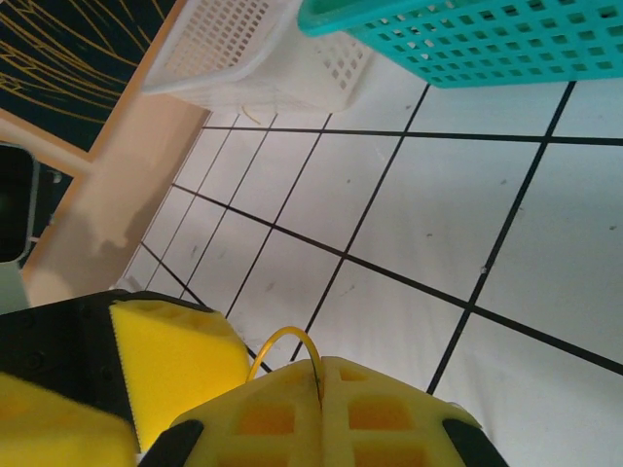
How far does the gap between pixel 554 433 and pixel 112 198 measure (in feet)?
2.099

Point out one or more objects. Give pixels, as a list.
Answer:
- yellow cable (287, 330)

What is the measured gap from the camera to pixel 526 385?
167 millimetres

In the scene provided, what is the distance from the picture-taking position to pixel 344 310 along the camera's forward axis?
0.839 feet

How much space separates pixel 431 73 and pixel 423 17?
0.067 m

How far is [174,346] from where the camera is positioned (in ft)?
0.438

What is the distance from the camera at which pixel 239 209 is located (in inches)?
16.12

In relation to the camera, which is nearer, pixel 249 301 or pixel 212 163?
pixel 249 301

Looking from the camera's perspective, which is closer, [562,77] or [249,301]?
[562,77]

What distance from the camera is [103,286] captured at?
0.637 meters

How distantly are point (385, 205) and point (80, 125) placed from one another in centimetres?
51.9

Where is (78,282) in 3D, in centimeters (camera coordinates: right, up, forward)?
(-37.5, -7.3, 61.5)

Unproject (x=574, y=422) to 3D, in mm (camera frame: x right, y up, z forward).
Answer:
(105, -74, 151)

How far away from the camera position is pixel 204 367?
12.9cm

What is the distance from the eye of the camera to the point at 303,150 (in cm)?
37.0

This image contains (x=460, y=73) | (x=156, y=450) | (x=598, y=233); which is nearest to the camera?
(x=156, y=450)

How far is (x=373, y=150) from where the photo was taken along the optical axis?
0.300 meters

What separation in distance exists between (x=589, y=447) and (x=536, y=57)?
0.177 metres
